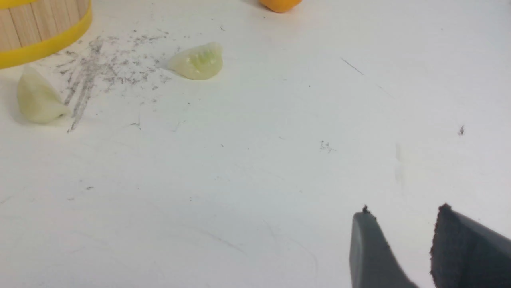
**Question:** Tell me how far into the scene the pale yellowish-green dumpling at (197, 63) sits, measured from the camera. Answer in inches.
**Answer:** 13.8 in.

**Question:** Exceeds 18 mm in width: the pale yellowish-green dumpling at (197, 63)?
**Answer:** Yes.

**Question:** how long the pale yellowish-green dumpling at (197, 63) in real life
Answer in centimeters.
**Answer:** 4.8 cm.

